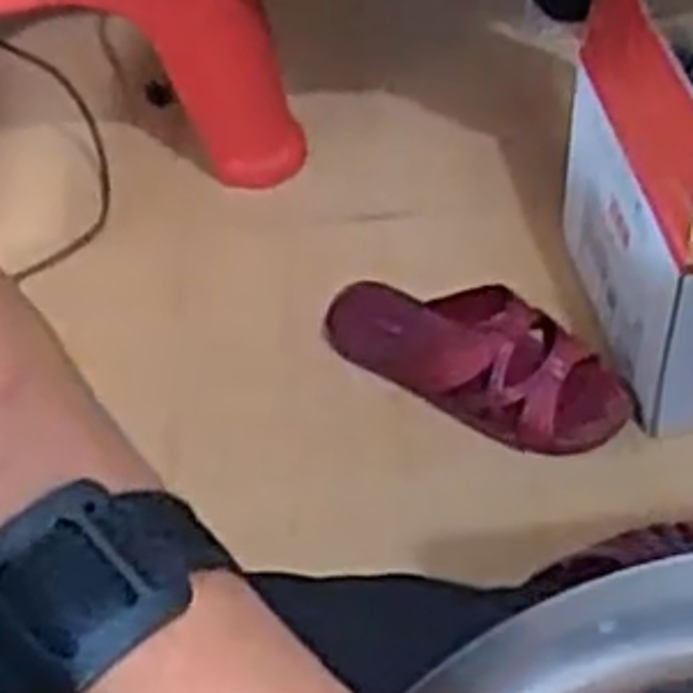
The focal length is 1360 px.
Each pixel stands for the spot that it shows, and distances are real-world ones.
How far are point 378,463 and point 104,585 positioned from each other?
0.743m

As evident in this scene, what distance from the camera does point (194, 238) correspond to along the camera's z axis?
1123mm

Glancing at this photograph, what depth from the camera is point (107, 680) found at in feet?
0.880

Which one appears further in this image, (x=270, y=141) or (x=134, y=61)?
(x=134, y=61)

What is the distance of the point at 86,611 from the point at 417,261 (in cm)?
78.8

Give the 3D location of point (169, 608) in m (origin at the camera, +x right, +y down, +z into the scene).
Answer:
(-0.034, 0.051, 0.275)

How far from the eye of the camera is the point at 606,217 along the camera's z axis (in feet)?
3.050

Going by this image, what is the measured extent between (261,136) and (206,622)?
0.847 meters

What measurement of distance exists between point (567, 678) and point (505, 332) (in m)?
0.699

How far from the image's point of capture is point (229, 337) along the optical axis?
1069 millimetres

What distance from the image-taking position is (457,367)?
0.996m

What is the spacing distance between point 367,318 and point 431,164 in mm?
145

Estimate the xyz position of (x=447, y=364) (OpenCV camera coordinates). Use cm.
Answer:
(7.5, 1.3, 99.8)

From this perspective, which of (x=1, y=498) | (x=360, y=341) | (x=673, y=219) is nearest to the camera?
(x=1, y=498)

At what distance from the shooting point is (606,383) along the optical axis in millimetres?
980

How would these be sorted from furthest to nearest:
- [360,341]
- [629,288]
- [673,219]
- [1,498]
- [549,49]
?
[549,49] > [360,341] > [629,288] > [673,219] > [1,498]

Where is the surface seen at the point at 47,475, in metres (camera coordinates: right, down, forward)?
(-0.060, 0.026, 0.285)

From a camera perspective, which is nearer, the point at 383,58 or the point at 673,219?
the point at 673,219

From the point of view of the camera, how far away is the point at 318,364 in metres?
1.033

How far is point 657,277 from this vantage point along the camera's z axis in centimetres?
85.9

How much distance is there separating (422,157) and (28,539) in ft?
2.760

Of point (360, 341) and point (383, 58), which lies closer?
point (360, 341)

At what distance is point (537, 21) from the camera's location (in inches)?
47.35
